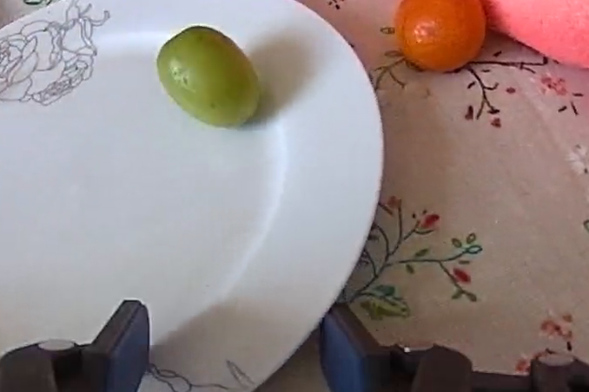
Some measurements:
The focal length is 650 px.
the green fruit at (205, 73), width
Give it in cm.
3.7 cm
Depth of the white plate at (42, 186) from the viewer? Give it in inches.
8.8 in
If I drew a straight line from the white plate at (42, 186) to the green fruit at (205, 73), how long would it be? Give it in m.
0.072 m
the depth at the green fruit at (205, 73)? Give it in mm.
206 mm
